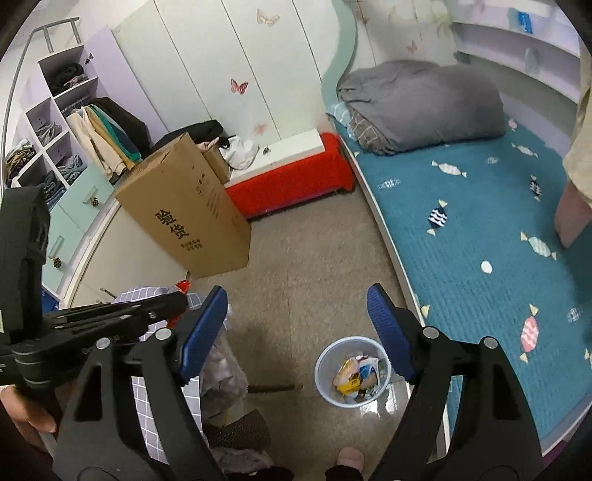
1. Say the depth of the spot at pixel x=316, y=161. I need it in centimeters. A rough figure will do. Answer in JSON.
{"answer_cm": 132}
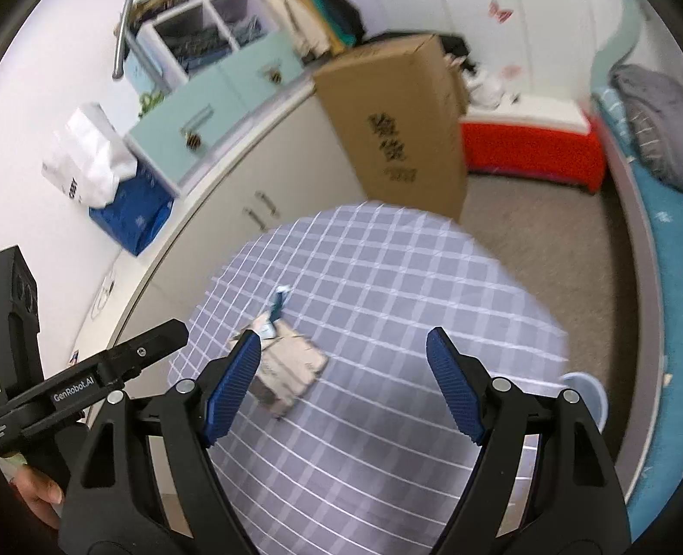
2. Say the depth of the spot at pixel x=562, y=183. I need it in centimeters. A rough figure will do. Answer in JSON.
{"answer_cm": 99}
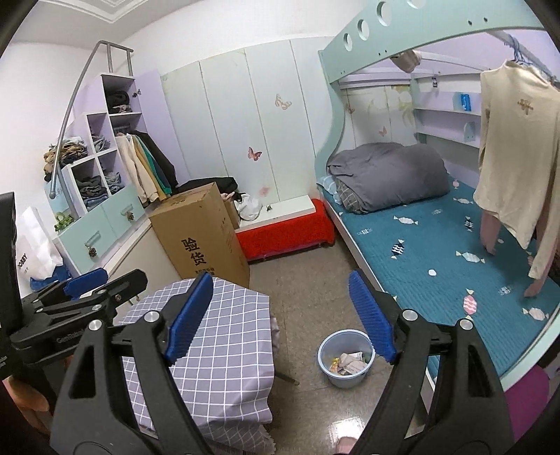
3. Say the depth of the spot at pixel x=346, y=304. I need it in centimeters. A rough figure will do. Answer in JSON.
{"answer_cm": 127}
